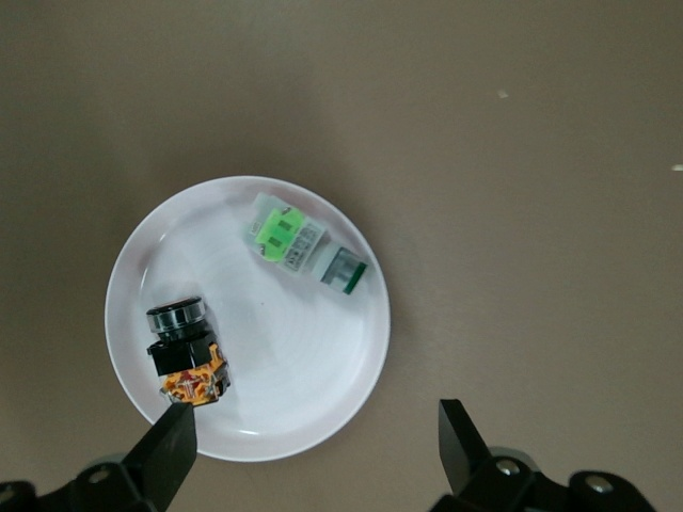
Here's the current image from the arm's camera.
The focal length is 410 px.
Q1. What's the distance from my viewpoint to the spot at pixel 578,396? Give it in millimeters. Leave out the unit.
A1. 280

Q2. What is the depth value of the spot at pixel 653,125? Give it in millimeters. Leave out the unit.
A2. 275

Q3. Report the depth value at the spot at pixel 352,142. Give it in millimeters. Leave out the unit.
A3. 279

